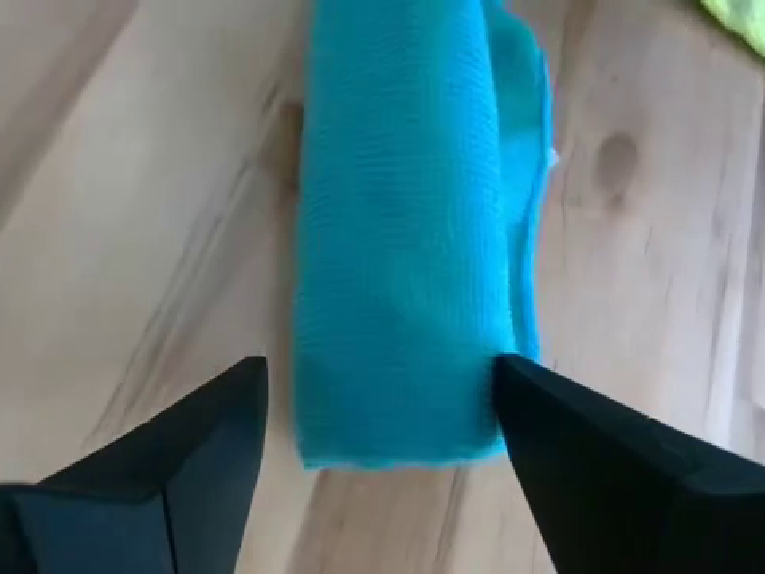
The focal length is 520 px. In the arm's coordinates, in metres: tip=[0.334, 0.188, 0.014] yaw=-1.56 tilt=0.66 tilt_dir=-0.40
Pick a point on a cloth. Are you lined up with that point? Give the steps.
Cloth: pixel (427, 142)
Spot straight below the gripper: (381, 377)
Error right in the image ~ 0.009 m
Error up in the image ~ 0.051 m
Image right, in the arm's axes = (cos(yaw), sin(yaw)) = (cos(-1.56), sin(-1.56)) = (0.011, -1.000)
Image up, in the arm's axes = (-sin(yaw), cos(yaw)) = (1.000, 0.011)
Move = error right * image right + error up * image up = 0.009 * (0.011, -1.000) + 0.051 * (1.000, 0.011) = (0.051, -0.008) m
Goal = tip + move = (0.334, 0.188) + (0.051, -0.008) = (0.385, 0.180) m
Distance to move = sqrt(0.051**2 + (-0.008)**2) = 0.052 m
Lined up (within 0.02 m)? 0.052 >= 0.02, so no
